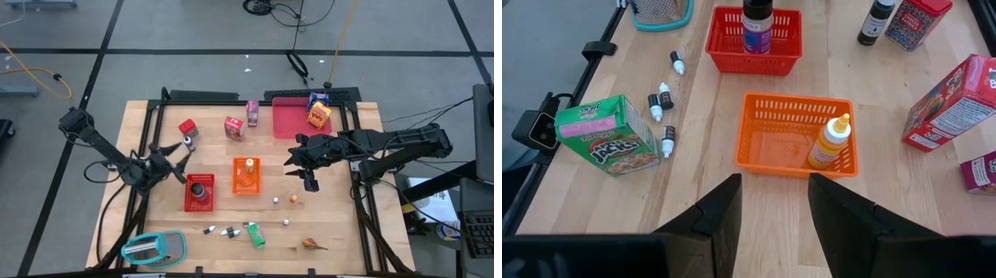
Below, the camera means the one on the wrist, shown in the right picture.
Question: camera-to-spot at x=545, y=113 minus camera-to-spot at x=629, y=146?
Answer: 5.0 centimetres

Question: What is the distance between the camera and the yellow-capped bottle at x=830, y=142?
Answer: 29.0 centimetres

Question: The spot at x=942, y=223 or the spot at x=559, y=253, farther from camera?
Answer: the spot at x=942, y=223

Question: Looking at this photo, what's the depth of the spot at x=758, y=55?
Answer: 38.9 centimetres

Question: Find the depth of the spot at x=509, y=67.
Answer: 153.1 centimetres

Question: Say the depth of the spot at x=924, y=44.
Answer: 47.3 centimetres

